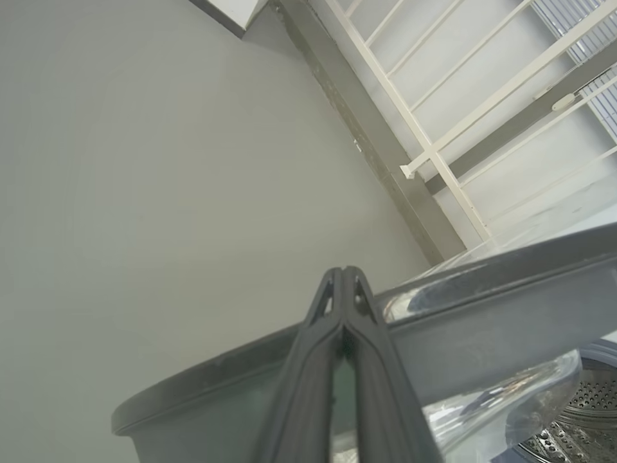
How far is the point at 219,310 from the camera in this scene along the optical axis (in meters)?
0.732

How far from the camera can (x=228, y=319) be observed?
73.5 cm

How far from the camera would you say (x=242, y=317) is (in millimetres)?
758

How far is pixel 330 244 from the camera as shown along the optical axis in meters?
1.048

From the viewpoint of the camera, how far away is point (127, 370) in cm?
55.6

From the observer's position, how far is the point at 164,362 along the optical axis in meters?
0.611
